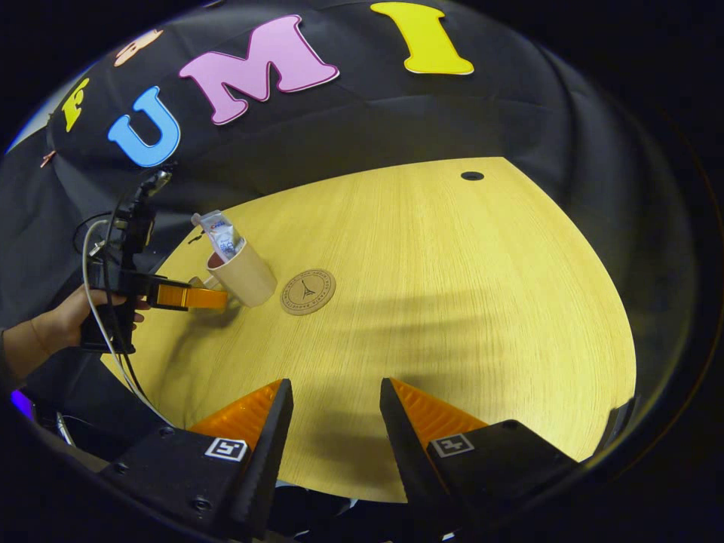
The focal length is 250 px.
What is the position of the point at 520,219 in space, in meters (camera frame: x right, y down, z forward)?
(0.256, -0.093, 0.317)

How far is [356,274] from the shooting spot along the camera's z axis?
0.335 meters

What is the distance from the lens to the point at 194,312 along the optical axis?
1.261 ft

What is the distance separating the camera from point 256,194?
2.297 feet

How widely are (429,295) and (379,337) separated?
0.080 m

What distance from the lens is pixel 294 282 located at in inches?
14.20

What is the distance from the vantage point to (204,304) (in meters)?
0.271

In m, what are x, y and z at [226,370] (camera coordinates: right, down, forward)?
(-0.179, 0.153, 0.263)

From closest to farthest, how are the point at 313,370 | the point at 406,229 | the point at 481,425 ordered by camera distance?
the point at 481,425 < the point at 313,370 < the point at 406,229

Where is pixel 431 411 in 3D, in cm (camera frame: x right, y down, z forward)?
(3.8, 8.1, 10.2)

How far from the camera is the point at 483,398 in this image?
167mm

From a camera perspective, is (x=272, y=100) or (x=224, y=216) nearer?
(x=224, y=216)

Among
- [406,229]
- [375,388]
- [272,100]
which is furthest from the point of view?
[272,100]

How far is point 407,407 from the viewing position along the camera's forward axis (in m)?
0.109

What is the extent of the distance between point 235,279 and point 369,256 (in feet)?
0.662

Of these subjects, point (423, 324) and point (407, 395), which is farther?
point (423, 324)

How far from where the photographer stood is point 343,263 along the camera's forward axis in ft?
1.182

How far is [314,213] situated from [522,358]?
48.8cm

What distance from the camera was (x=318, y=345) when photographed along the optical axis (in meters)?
0.263

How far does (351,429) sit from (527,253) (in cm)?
31.2

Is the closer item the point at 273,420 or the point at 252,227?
the point at 273,420

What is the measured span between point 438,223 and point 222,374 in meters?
0.408

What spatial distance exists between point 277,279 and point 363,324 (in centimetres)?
19.0
